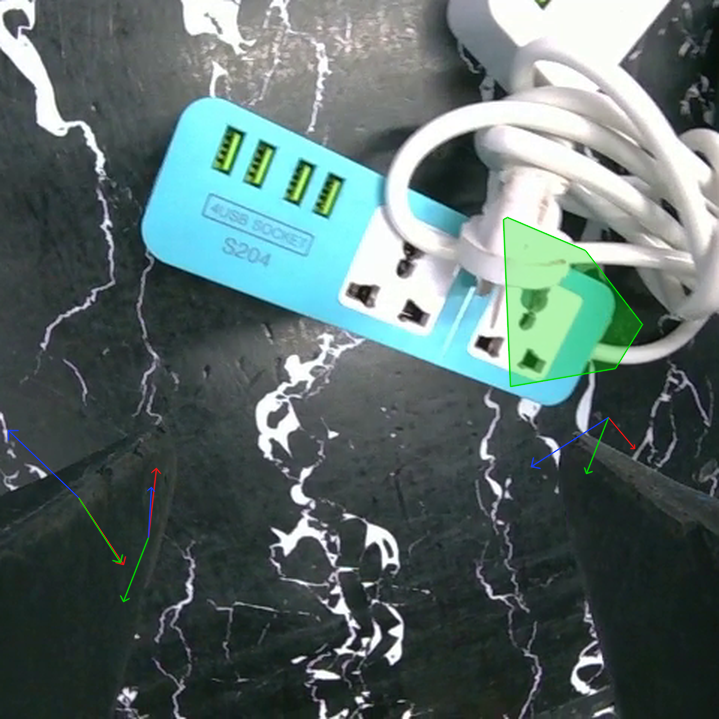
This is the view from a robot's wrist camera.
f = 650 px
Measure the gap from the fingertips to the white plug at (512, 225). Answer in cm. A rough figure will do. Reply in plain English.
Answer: That's about 7 cm.
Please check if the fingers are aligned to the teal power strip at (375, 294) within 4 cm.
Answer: yes
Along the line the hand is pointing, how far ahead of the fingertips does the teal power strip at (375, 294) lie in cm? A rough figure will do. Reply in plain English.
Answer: 7 cm more.
